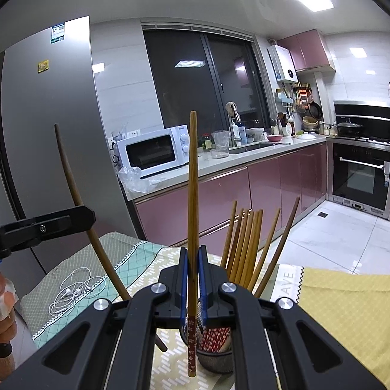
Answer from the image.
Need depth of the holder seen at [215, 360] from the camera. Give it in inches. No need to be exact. 6in.
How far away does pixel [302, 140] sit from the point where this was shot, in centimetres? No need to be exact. 148cm.
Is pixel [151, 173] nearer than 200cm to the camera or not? Yep.
